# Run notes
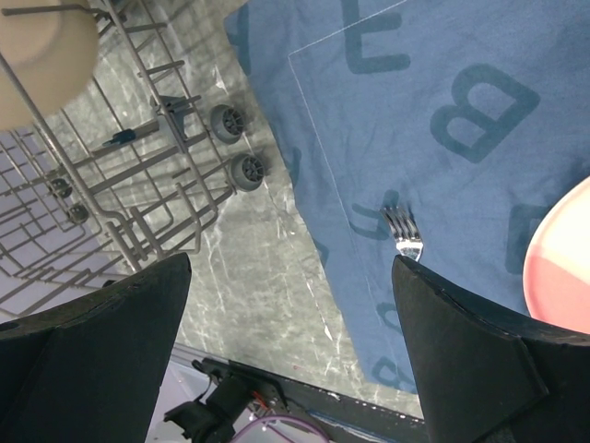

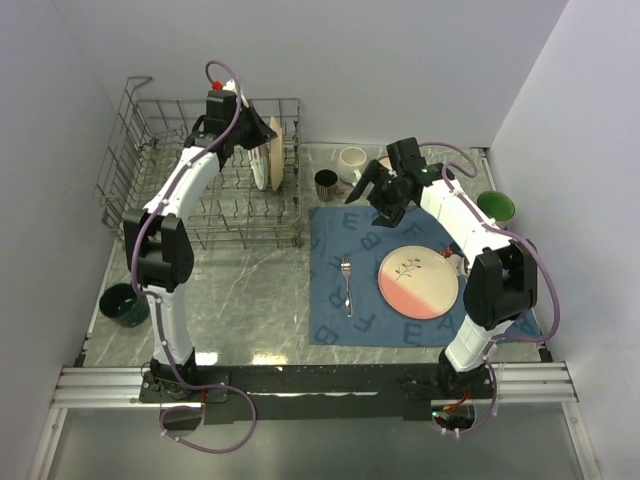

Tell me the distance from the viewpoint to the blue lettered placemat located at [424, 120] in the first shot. 24 cm
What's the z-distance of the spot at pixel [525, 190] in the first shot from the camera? 23 cm
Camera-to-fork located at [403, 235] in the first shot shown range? 30 cm
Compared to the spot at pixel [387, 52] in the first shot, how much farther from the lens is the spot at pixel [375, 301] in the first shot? 12 cm
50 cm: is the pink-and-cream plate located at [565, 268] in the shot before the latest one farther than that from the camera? No
